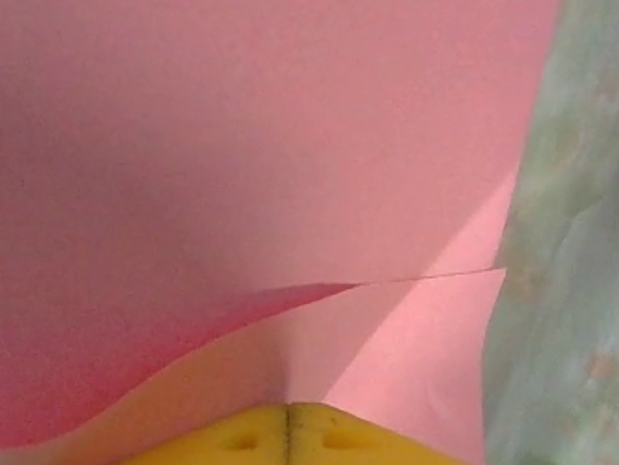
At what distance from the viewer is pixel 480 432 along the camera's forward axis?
0.15 m

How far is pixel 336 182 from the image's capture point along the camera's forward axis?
9.0 cm

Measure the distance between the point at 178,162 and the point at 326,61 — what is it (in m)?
0.02

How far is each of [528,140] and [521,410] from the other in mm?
76

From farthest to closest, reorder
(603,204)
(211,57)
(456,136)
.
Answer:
1. (603,204)
2. (456,136)
3. (211,57)

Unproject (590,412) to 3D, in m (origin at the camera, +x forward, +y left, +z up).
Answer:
(0.241, -0.090, -0.058)

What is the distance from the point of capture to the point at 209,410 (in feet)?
0.28

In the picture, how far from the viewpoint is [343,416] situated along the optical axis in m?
0.09

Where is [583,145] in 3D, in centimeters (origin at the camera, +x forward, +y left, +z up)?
(16.1, -6.1, 2.0)

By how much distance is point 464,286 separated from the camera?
129mm

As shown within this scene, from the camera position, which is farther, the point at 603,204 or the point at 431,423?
the point at 603,204

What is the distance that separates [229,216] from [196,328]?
13 mm

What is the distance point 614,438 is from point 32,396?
269mm

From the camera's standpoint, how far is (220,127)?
0.07 metres

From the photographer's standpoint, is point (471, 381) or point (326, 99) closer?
point (326, 99)

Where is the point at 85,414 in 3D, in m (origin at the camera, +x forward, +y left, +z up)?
(0.070, 0.022, -0.018)

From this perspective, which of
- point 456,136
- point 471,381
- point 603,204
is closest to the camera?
point 456,136

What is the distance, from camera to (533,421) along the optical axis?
19.3cm

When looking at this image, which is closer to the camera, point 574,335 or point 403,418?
point 403,418

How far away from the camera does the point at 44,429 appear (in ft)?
0.22

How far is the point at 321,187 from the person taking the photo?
8.8 centimetres

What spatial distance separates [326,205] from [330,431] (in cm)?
2.7

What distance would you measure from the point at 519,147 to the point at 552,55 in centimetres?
1.9
